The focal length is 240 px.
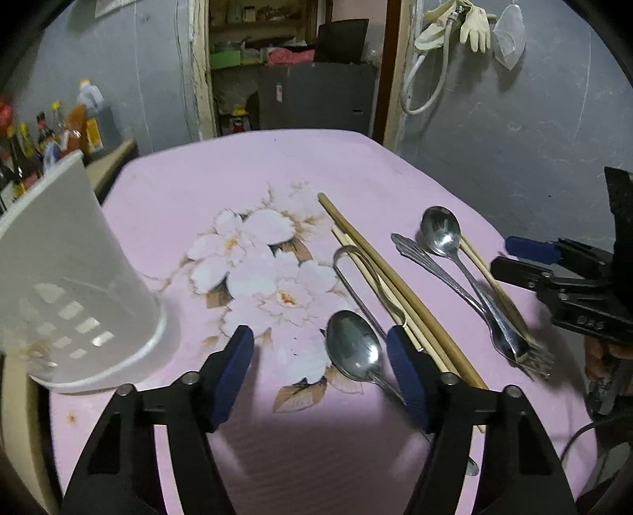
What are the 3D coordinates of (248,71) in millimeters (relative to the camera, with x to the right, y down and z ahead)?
(-525, -1487, 1344)

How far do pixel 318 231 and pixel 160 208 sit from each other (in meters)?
0.19

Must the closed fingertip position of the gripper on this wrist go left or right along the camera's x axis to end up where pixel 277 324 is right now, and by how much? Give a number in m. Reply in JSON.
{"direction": "left", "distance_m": 0.025}

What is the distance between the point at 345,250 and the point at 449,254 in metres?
0.09

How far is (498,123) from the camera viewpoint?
1.674ft

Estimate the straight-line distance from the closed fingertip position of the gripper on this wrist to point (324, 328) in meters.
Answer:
0.02

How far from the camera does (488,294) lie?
170 millimetres

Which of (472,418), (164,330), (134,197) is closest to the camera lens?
(472,418)

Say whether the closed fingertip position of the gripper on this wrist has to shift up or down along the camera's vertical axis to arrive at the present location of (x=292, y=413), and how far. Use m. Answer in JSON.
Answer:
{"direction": "down", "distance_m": 0.044}

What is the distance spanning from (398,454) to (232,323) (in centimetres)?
13.0

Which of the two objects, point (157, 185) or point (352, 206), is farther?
point (157, 185)

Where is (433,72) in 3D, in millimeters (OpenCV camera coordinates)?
(439, -735, 618)

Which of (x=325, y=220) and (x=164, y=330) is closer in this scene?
(x=164, y=330)

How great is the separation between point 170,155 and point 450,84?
0.92m

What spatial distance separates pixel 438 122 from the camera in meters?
0.74

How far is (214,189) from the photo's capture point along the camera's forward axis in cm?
25.7

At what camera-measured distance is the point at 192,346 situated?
0.451ft

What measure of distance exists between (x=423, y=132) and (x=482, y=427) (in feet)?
3.45

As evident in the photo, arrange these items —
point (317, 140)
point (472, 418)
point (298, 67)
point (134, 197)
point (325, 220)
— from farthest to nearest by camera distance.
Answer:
point (298, 67) → point (317, 140) → point (134, 197) → point (325, 220) → point (472, 418)

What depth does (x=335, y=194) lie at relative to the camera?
25.9cm

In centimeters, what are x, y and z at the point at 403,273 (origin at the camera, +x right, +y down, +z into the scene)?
(6.9, 0.5, 18.7)

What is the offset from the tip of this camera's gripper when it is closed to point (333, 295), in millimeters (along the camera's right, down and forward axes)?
(11, -15, 42)

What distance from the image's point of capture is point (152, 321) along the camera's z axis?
0.12 metres

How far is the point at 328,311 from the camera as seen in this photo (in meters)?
0.16

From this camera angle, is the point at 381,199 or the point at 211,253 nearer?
the point at 211,253

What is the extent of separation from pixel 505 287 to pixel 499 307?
0.098ft

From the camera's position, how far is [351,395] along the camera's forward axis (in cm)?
12.3
